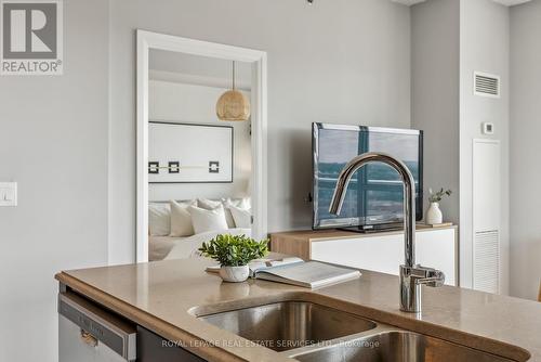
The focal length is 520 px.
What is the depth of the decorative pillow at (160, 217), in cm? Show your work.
Opposite edges: (159, 202), (159, 236)
True size: about 36.4 cm
Apparent size = 236 - 202 = 34 px
Depth = focal length * true size / apparent size = 520 * 36.4 / 34 = 556.7 cm
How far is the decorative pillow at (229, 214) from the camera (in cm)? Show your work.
Opposite edges: (230, 198), (230, 228)
True size: about 35.2 cm
Apparent size = 228 - 198 = 30 px
Depth = focal length * true size / apparent size = 520 * 35.2 / 30 = 610.1 cm
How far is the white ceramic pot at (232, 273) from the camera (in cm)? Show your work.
Opposite edges: (219, 274), (249, 273)
True size: about 10.0 cm
Apparent size = sqrt((249 - 219)^2 + (274 - 273)^2) = 30 px
Depth = focal length * true size / apparent size = 520 * 10.0 / 30 = 173.3 cm
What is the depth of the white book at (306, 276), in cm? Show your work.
Opposite edges: (253, 274), (361, 274)
True size: about 35.9 cm
Apparent size = 361 - 253 = 108 px
Depth = focal length * true size / apparent size = 520 * 35.9 / 108 = 172.9 cm
